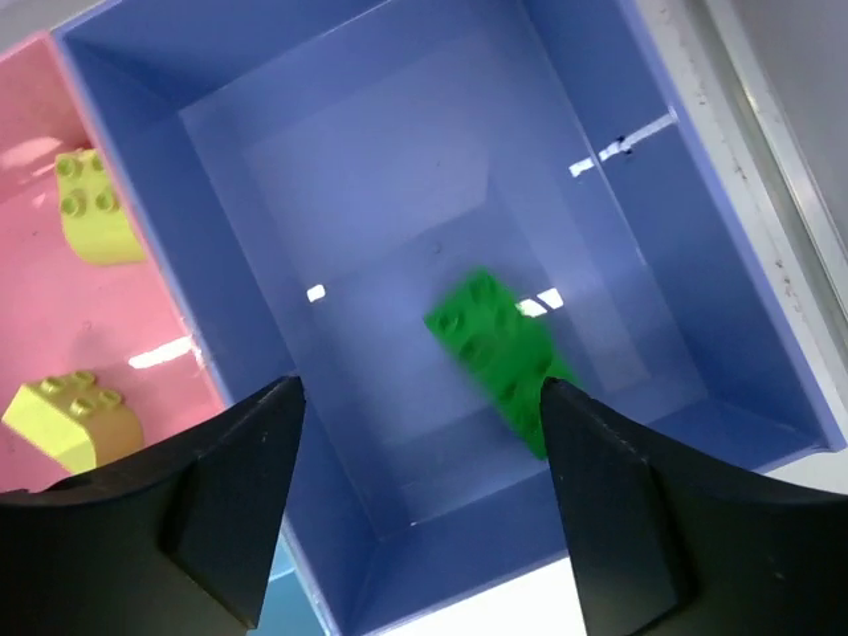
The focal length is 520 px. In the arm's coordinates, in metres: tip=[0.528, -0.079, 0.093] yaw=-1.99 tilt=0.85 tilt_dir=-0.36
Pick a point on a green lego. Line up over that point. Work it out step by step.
Green lego: at (498, 343)
Going straight down, the gripper lands at: (436, 361)
Offset right in the picture ≈ 0.025 m
Offset up in the picture ≈ 0.010 m
Picture right, in the arm's axes = (cos(yaw), sin(yaw)) = (cos(-1.99), sin(-1.99)) = (-0.407, -0.913)
Picture up, in the arm's axes = (-sin(yaw), cos(yaw)) = (0.913, -0.407)
Move = offset right × picture right + offset up × picture up = 0.025 × (-0.407, -0.913) + 0.010 × (0.913, -0.407) = (-0.001, -0.027) m
New position = tip + move = (0.528, -0.079) + (-0.001, -0.027) = (0.527, -0.106) m
Length of the move = √((-0.001)² + (-0.027)²) = 0.027 m
Lined up already (within 0.02 m)? 0.027 ≥ 0.02, so no
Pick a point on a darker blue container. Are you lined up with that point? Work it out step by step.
Darker blue container: at (322, 158)
Going straight down, the gripper lands at: (436, 361)
Offset right in the picture ≈ -0.049 m
Offset up in the picture ≈ 0.091 m
Picture right, in the arm's axes = (cos(yaw), sin(yaw)) = (cos(-1.99), sin(-1.99)) = (-0.407, -0.913)
Picture up, in the arm's axes = (-sin(yaw), cos(yaw)) = (0.913, -0.407)
Move = offset right × picture right + offset up × picture up = -0.049 × (-0.407, -0.913) + 0.091 × (0.913, -0.407) = (0.103, 0.008) m
New position = tip + move = (0.528, -0.079) + (0.103, 0.008) = (0.631, -0.071) m
Length of the move = √(0.103² + 0.008²) = 0.103 m
Lined up (within 0.02 m)? 0.103 ≥ 0.02, so no
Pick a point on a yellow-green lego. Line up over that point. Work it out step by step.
Yellow-green lego: at (96, 224)
Going straight down, the gripper lands at: (436, 361)
Offset right in the picture ≈ -0.143 m
Offset up in the picture ≈ 0.061 m
Picture right, in the arm's axes = (cos(yaw), sin(yaw)) = (cos(-1.99), sin(-1.99)) = (-0.407, -0.913)
Picture up, in the arm's axes = (-sin(yaw), cos(yaw)) = (0.913, -0.407)
Move = offset right × picture right + offset up × picture up = -0.143 × (-0.407, -0.913) + 0.061 × (0.913, -0.407) = (0.114, 0.106) m
New position = tip + move = (0.528, -0.079) + (0.114, 0.106) = (0.642, 0.027) m
Length of the move = √(0.114² + 0.106²) = 0.156 m
Lined up already (within 0.02 m)? 0.156 ≥ 0.02, so no
